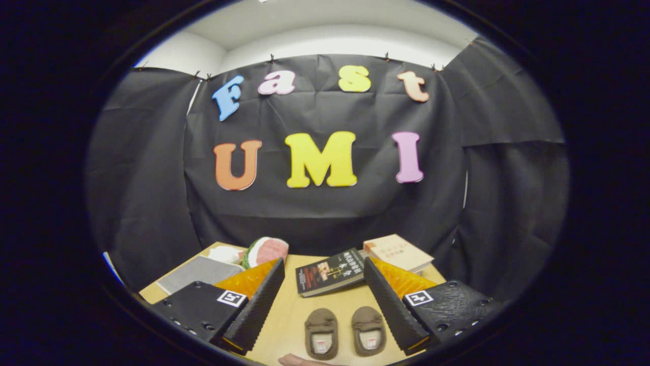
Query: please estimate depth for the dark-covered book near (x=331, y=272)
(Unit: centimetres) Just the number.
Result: 48.6
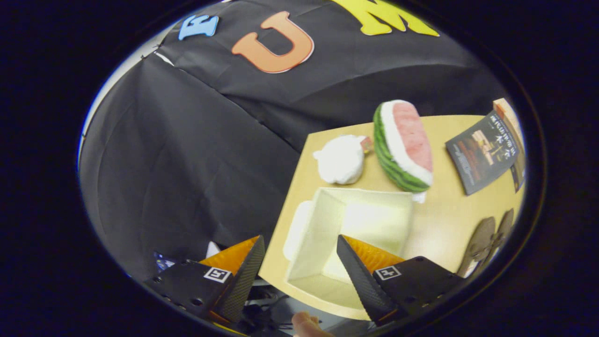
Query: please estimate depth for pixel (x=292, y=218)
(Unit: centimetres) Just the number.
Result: 54.3
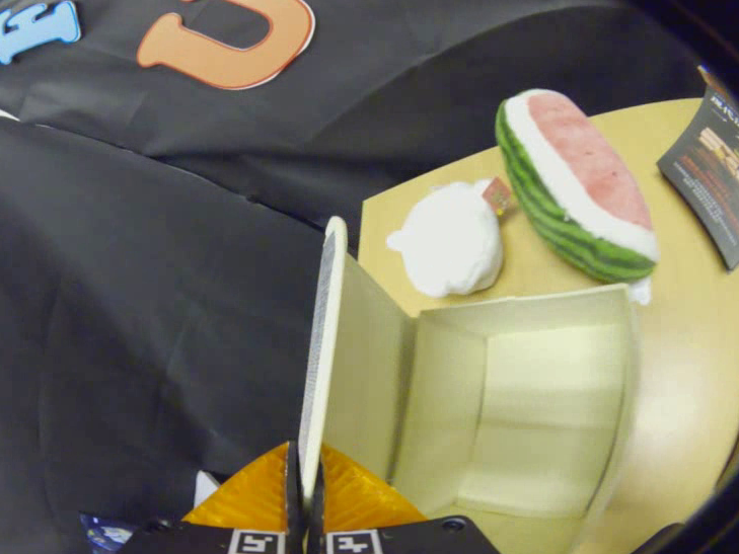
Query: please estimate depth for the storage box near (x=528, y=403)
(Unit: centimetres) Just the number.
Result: 34.0
